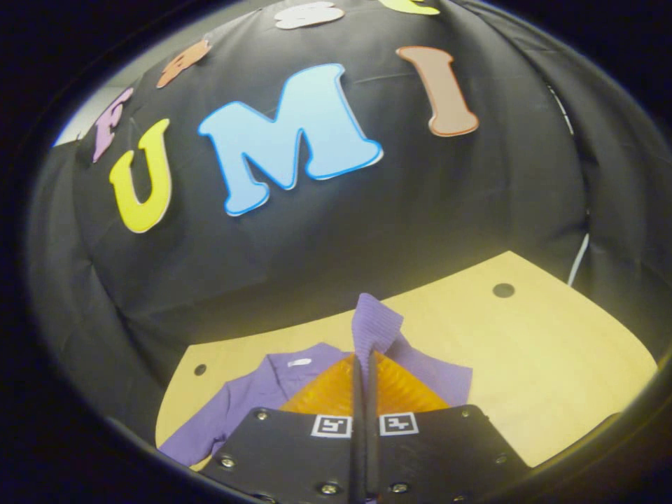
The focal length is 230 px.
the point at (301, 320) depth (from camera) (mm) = 584
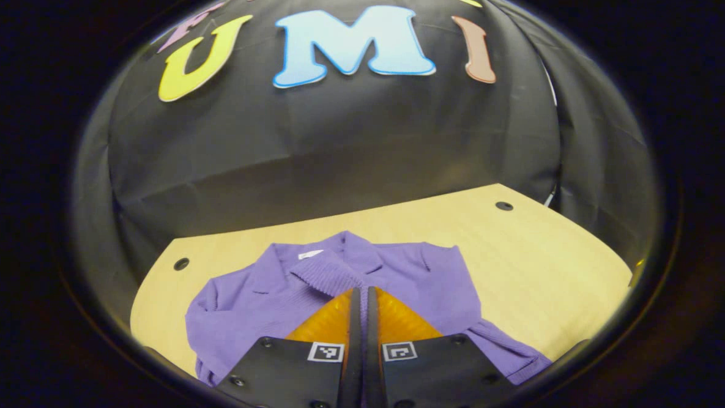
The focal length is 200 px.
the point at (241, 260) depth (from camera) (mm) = 374
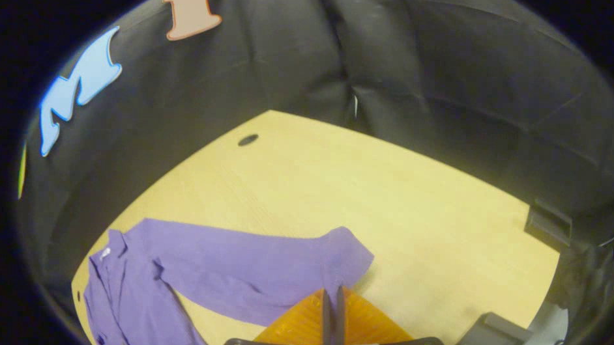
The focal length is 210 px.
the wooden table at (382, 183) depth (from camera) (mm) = 272
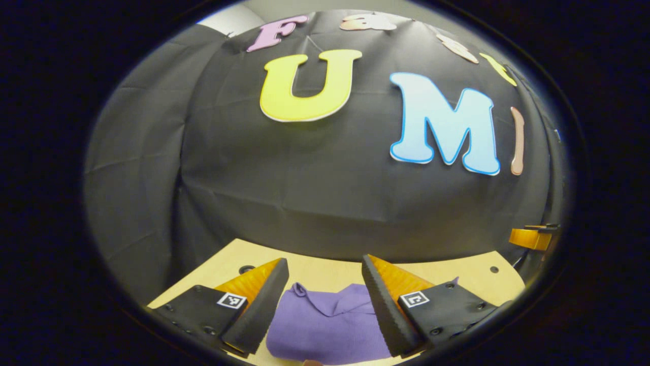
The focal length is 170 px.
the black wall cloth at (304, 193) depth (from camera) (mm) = 495
